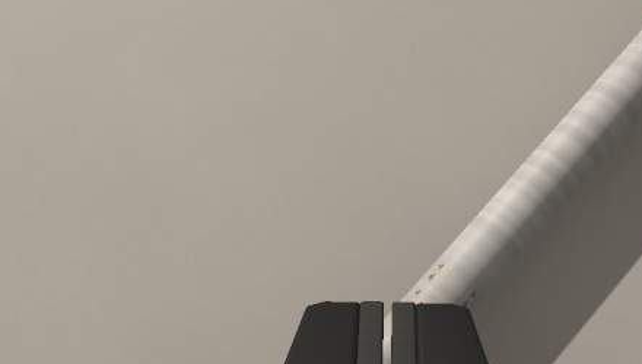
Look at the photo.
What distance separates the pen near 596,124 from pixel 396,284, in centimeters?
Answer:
about 3.2 centimeters
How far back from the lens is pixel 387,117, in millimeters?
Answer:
about 110 millimeters
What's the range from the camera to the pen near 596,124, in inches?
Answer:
about 3.9 inches
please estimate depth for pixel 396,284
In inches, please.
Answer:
about 4.1 inches
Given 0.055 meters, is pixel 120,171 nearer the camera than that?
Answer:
no
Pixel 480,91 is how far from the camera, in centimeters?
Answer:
about 11.0 centimeters
